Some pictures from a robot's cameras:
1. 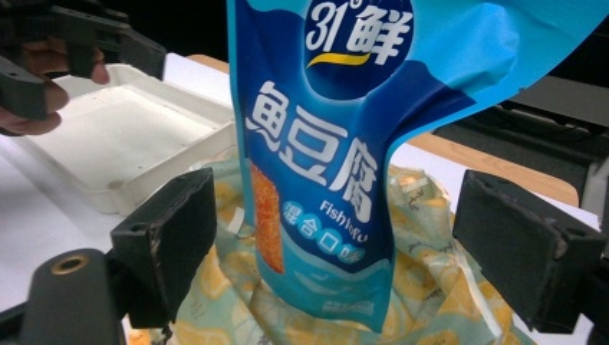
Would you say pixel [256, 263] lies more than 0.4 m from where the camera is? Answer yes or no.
No

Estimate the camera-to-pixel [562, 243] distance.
About 0.062 m

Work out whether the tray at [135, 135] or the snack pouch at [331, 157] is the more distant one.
The tray

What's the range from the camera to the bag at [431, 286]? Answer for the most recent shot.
About 0.237 m

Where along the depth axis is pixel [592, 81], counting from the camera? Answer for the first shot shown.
About 1.337 m

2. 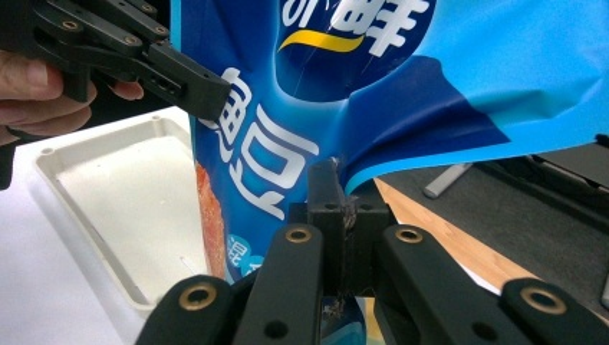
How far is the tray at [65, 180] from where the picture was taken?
About 0.448 m

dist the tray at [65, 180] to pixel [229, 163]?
About 0.425 m

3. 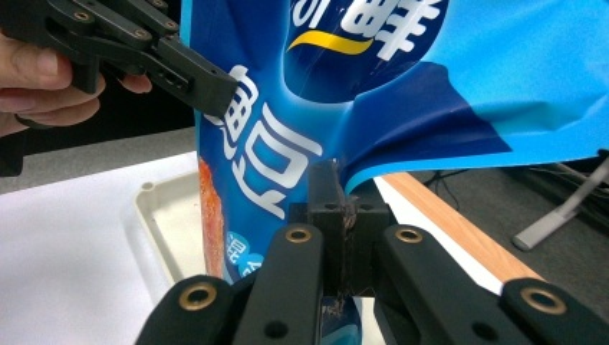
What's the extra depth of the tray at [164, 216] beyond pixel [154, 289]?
About 0.072 m

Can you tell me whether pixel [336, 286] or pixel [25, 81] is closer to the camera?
Pixel [336, 286]

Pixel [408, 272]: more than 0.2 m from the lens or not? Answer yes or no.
No

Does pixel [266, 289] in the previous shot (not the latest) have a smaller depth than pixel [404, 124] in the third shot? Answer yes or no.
Yes

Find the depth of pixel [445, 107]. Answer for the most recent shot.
About 0.079 m

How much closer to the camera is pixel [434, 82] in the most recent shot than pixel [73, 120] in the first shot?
0.385 m

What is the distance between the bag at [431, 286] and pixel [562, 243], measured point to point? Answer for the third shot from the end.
About 0.195 m

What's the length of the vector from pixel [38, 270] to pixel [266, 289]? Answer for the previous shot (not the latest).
About 0.415 m

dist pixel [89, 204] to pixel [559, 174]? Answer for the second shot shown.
About 2.182 m

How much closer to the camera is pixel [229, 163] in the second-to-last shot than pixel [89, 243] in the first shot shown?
0.134 m

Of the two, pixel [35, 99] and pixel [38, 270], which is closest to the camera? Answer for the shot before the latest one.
Pixel [35, 99]

